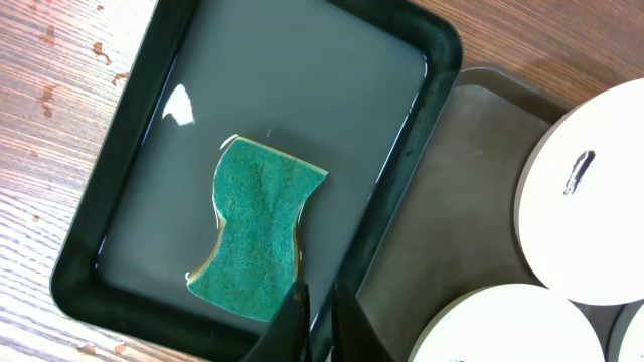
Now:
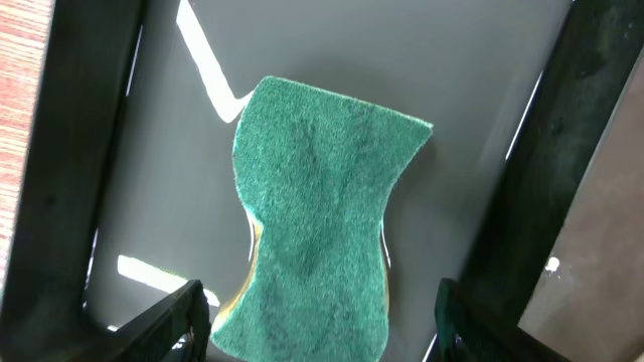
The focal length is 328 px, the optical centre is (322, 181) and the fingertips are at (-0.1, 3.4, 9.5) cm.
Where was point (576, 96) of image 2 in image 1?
[402, 164]
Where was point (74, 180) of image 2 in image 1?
[109, 186]
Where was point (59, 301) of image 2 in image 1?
[84, 261]
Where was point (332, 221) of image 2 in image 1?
[267, 221]
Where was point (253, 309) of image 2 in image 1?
[215, 270]
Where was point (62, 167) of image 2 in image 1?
[105, 178]
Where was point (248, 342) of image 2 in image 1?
[210, 290]
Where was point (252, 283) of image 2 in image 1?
[216, 254]
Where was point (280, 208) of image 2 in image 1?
[238, 211]
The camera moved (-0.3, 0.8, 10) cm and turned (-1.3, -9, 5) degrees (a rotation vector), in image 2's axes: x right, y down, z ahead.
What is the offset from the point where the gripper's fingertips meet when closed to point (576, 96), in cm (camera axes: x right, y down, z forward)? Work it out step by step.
Same point in image 1: (402, 164)
Lens distortion: small
Without the rotation = (402, 164) rotated by (1.3, 9, -5) degrees = (457, 146)
Shift in x = 457 - 576 = -119 px
Pixels from centre = 457 - 322 = 135 px
Depth = (focal length · move right - pixels from centre · move ahead) / shift = (328 · (-0.3) - 135 · 10) / (-119) = (-98.4 - 1350) / (-119) = -1448.4 / (-119) = 12.2 cm
Right of the camera ≈ 9.6 cm
Down from the camera ≈ -3.2 cm
From the fingertips = (right, down, depth) - fingertips = (9.6, -3.2, 12.2) - (-0.1, 3.4, 9.5) = (9.7, -6.6, 2.7) cm
Between the fingers? no
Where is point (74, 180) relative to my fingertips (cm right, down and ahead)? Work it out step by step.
Same point in image 1: (109, 186)
Lens distortion: small
Without the rotation = (109, 186) rotated by (1.3, 9, -5) degrees = (177, 193)
Shift in x = 177 - 74 = 103 px
Pixels from centre = 177 - 322 = -145 px
Depth = (focal length · move right - pixels from centre · move ahead) / shift = (328 · (-0.3) - (-145) · 10) / 103 = (-98.4 - (-1450)) / 103 = 1351.6 / 103 = 13.1 cm
Right of the camera = (x - centre x) · depth / focal length = (74 - 322) · 13.1 / 328 = -9.9 cm
Down from the camera = (y - centre y) · depth / focal length = (180 - 181) · 13.1 / 328 = 0.0 cm
From the fingertips = (right, down, depth) - fingertips = (-9.9, 0.0, 13.1) - (-0.1, 3.4, 9.5) = (-9.8, -3.4, 3.6) cm
Between the fingers? no
